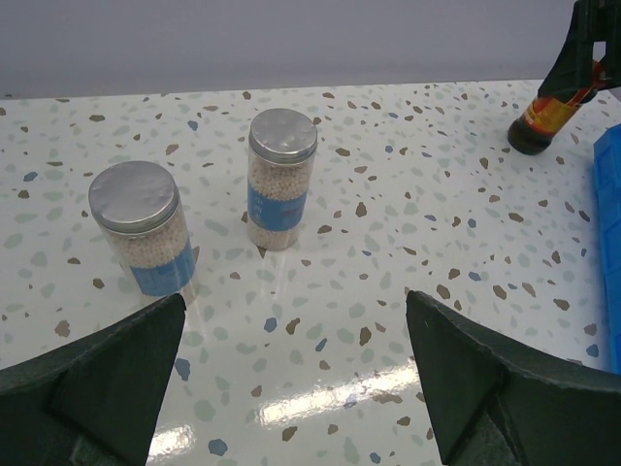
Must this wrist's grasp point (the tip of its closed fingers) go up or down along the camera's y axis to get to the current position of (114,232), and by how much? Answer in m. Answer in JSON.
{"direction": "up", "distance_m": 0.027}

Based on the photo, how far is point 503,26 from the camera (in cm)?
66.0

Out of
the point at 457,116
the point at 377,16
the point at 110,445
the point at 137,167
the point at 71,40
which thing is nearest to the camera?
the point at 110,445

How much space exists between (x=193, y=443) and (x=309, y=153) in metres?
0.257

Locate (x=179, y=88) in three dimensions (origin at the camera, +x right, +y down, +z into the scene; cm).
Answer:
(-21.3, -22.9, 58.4)

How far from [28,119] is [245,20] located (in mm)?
313

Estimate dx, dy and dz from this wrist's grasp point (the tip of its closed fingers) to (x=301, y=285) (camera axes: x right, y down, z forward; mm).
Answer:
(-8, 29, 256)

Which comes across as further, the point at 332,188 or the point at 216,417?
the point at 332,188

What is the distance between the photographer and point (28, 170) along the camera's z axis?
17.10 inches

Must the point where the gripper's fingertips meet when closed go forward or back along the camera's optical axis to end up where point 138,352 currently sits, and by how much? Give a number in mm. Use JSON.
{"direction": "back", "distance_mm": 41}

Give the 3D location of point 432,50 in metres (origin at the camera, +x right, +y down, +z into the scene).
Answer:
(0.203, -0.326, 0.661)

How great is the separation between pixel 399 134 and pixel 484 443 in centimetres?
53.5

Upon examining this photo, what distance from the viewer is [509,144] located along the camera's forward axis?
23.56 inches

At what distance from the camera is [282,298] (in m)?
0.393

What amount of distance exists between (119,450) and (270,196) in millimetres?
267

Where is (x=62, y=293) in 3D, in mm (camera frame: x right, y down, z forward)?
(-245, 55, 361)

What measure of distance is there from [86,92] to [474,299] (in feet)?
1.968

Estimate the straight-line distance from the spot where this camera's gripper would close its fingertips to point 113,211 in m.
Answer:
0.167

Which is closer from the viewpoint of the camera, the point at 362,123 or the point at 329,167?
the point at 329,167

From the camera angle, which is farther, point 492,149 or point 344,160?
point 492,149

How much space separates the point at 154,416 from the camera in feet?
0.387

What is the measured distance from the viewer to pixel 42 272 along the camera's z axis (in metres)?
0.370

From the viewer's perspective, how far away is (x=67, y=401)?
7.6cm

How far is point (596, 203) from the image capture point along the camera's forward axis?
553mm

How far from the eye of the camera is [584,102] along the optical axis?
20.24 inches

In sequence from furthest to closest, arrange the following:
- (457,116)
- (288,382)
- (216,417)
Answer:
1. (457,116)
2. (288,382)
3. (216,417)

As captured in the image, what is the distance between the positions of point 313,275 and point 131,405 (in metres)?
0.314
